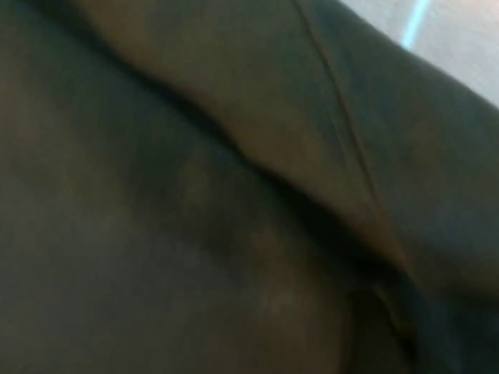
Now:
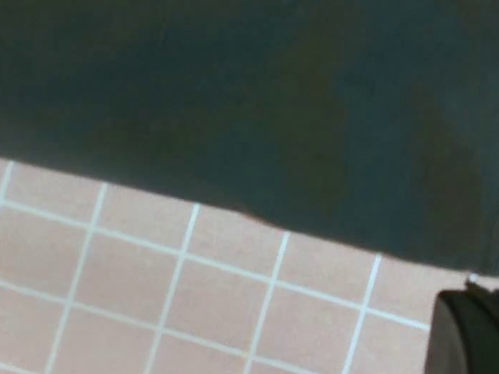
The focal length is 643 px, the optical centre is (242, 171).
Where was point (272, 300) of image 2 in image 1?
out of view
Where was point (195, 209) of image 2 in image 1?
out of view
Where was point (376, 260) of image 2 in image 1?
out of view
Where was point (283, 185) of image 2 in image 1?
out of view
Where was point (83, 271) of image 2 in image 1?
out of view
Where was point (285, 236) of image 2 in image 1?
out of view
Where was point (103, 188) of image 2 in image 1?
out of view
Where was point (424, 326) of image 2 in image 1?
out of view
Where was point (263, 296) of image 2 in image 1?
out of view
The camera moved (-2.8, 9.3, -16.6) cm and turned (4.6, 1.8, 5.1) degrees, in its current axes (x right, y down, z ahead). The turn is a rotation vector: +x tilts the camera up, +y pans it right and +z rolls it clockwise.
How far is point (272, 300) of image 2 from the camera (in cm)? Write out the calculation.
In image 1: out of view, so can't triangulate
Estimated depth ≈ 31.6 cm
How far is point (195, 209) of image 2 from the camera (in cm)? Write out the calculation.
In image 1: out of view, so can't triangulate
Estimated depth ≈ 31.6 cm
